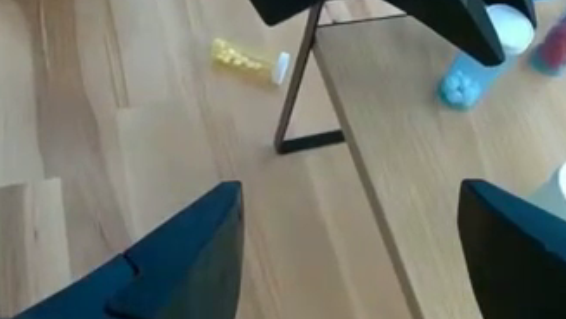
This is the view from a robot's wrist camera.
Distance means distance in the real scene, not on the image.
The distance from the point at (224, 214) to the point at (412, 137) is 8.7 in.
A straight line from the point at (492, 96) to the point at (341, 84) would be 3.6 in long.
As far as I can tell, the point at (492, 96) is 12.5 in from the camera.
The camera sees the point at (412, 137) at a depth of 11.7 in.
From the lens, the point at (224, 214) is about 3.6 in away.
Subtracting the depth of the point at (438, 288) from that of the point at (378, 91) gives 1.8 in.
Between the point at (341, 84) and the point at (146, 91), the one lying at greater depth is the point at (146, 91).
